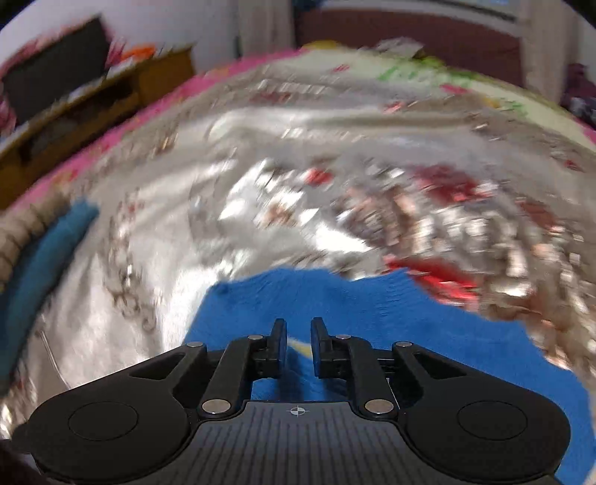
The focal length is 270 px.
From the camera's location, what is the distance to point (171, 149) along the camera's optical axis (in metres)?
0.403

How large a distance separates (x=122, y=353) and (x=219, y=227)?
15.7 centimetres

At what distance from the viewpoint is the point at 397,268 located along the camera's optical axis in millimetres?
227

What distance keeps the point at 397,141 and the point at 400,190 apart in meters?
0.125

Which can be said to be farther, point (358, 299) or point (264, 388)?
point (358, 299)

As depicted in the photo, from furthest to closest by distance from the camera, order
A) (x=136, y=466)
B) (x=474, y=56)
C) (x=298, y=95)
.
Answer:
1. (x=474, y=56)
2. (x=298, y=95)
3. (x=136, y=466)

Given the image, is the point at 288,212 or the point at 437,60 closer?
the point at 288,212

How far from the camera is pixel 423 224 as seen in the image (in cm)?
25.7

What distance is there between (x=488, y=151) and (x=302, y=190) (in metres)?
0.326

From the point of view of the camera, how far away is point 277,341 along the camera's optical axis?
10.3 centimetres

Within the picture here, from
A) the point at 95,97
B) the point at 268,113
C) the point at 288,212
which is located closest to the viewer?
the point at 288,212

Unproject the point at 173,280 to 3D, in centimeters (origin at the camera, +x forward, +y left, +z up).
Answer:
(23.7, 11.5, -2.1)

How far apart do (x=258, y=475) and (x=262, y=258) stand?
0.714 feet

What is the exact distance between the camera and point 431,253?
0.765ft

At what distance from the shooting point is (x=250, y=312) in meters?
0.203

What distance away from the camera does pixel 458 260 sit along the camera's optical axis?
0.223 m

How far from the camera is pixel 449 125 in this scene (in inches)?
15.83

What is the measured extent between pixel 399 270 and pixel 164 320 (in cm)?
19.8

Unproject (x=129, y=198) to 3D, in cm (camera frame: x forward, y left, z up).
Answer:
(30.7, 22.1, 7.6)

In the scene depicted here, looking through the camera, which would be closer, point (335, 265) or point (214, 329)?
point (214, 329)

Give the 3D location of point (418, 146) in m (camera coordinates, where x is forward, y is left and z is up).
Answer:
(0.356, -0.174, 0.161)

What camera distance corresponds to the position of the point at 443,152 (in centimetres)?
34.5

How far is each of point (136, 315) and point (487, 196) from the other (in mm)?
392
